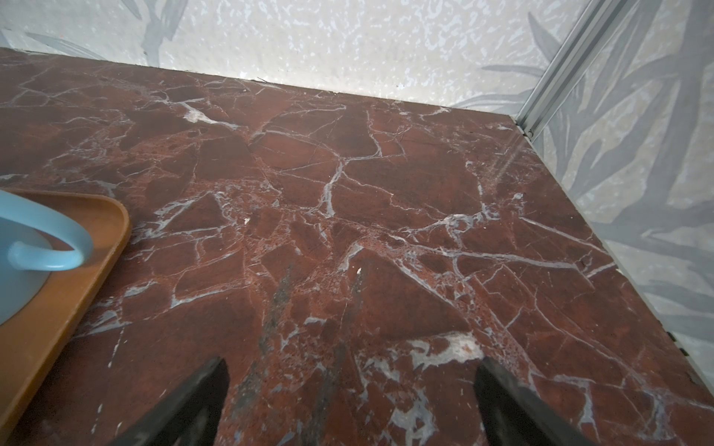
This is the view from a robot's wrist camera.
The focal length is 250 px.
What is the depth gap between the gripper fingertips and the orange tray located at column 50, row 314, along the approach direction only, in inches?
Around 2 in
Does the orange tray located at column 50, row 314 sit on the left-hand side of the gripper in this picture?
Yep
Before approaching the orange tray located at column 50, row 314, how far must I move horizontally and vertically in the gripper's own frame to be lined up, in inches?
Left by 7 in and down by 1 in
